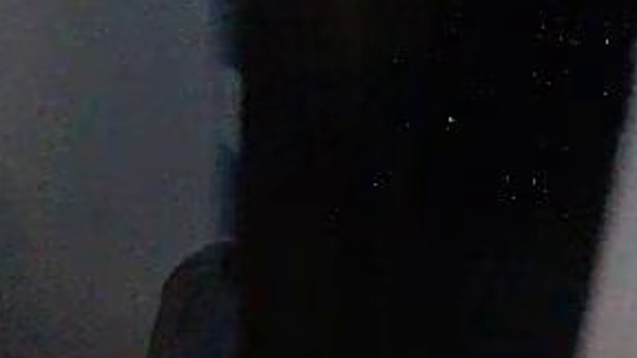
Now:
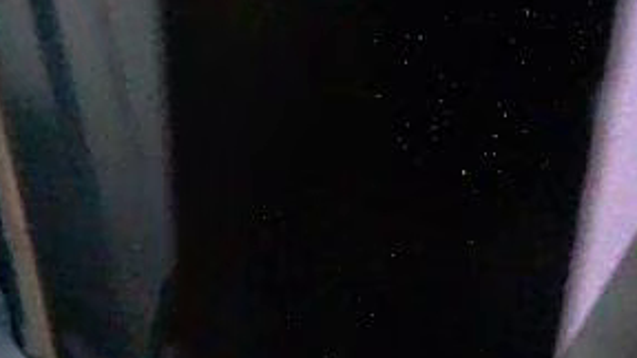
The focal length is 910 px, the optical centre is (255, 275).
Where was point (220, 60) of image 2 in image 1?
on the gripper
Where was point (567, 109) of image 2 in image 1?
on the gripper
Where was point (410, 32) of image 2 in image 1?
on the gripper
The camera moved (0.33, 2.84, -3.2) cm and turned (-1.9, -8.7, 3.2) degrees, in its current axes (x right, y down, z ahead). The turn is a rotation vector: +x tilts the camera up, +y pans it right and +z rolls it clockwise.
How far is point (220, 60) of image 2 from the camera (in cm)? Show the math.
In image 1: it moves with the camera, so can't triangulate
Depth ≈ 5.4 cm
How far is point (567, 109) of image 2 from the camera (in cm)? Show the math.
In image 1: it moves with the camera, so can't triangulate
Depth ≈ 5.1 cm
